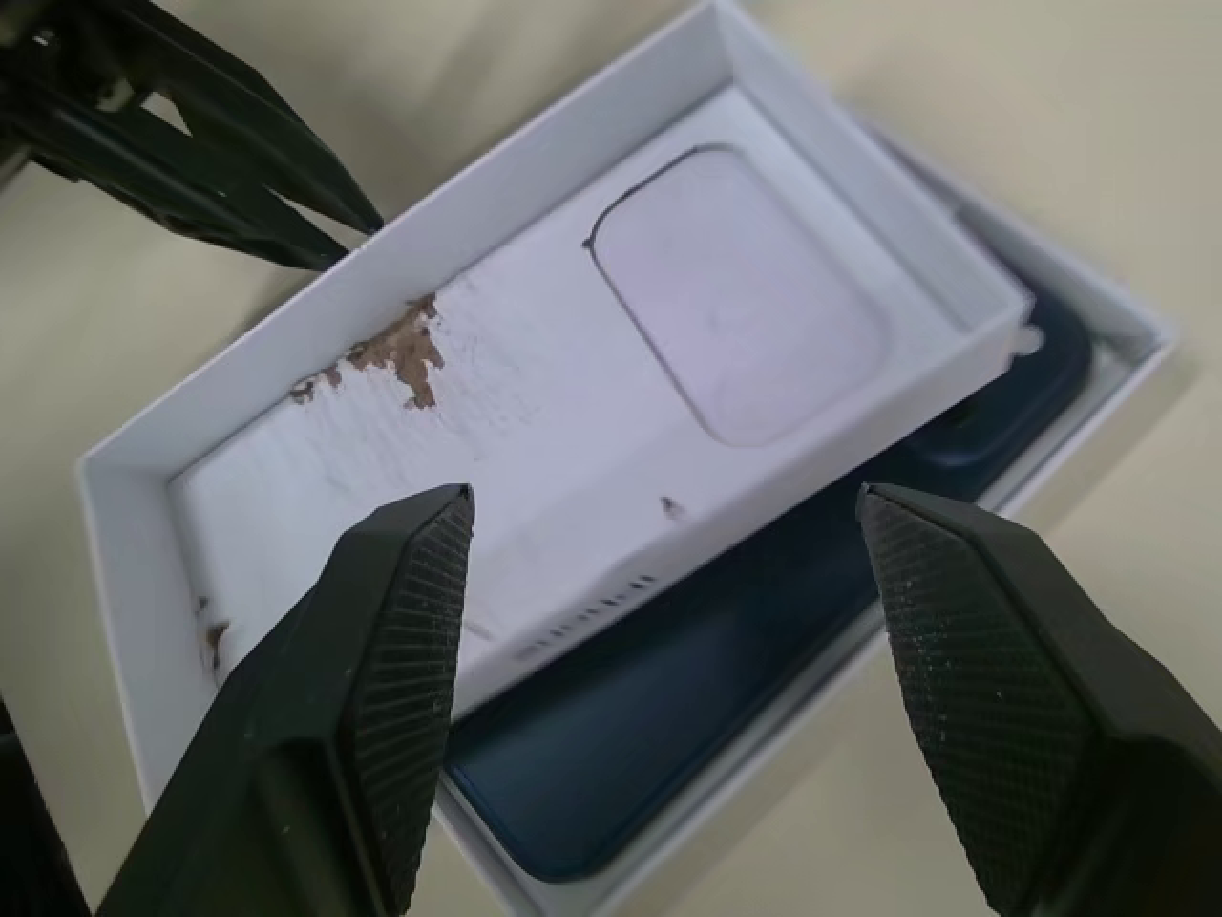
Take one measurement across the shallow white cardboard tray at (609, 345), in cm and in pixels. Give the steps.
Actual size ≈ 20.0 cm
Edges: (115, 668), (892, 161)
Size in the image = √((892 - 115)² + (668 - 161)²) = 928 px
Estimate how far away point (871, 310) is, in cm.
15.8
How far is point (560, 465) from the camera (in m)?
0.169
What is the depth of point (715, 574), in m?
0.160
